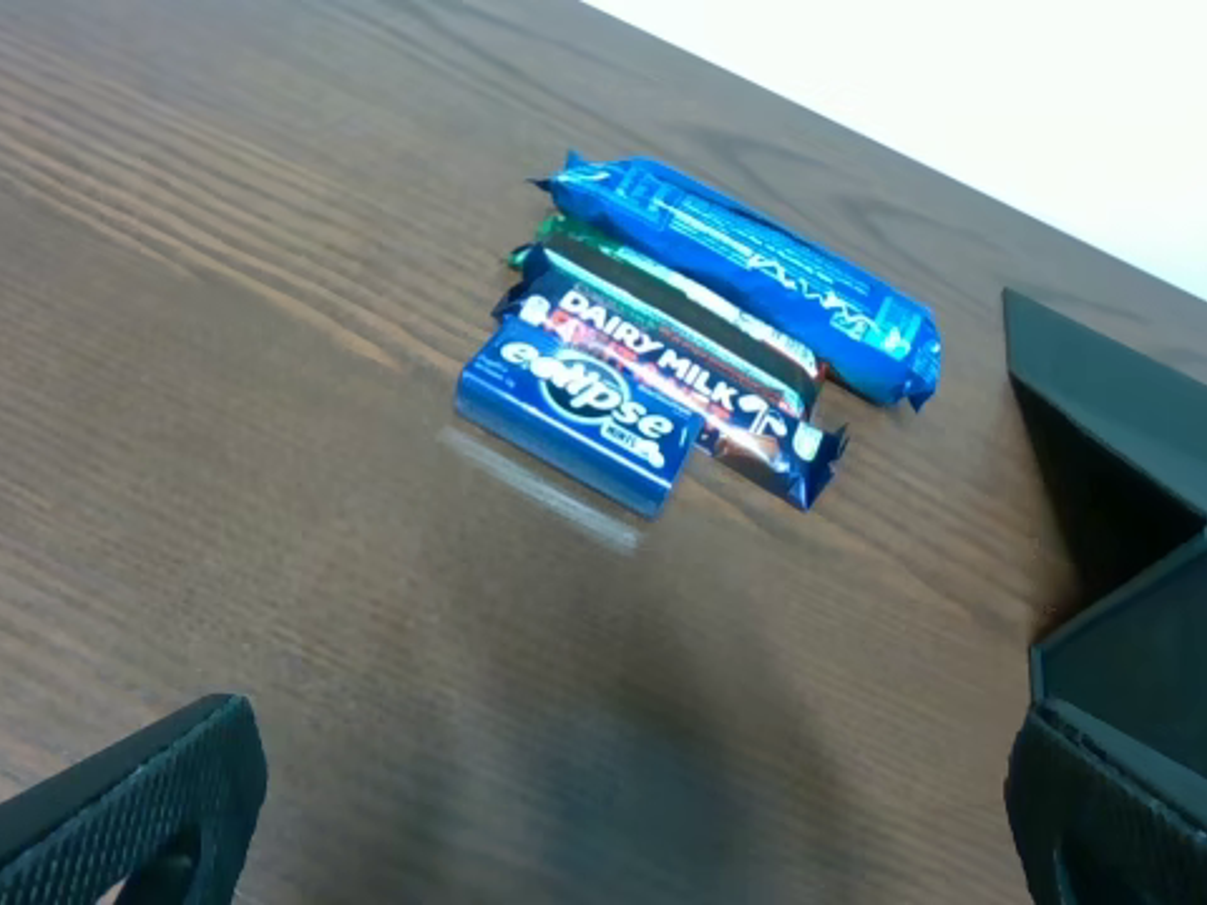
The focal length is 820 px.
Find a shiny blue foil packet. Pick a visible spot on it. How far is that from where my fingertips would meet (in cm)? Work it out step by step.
Where the fingertips would meet: at (621, 741), depth ≈ 9.5 cm
Shiny blue foil packet: at (637, 199), depth ≈ 33.1 cm
Forward = object depth − fingertip depth = 33.1 − 9.5 = 23.6 cm
Right of the fingertips ≈ 0.4 cm
Down from the fingertips ≈ -13.6 cm
Total distance = √(forward² + right² + down²) = √(23.6² + 0.4² + (-13.6)²) = 27.2 cm
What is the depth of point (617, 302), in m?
0.317
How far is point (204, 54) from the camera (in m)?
0.356
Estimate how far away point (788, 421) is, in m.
0.308
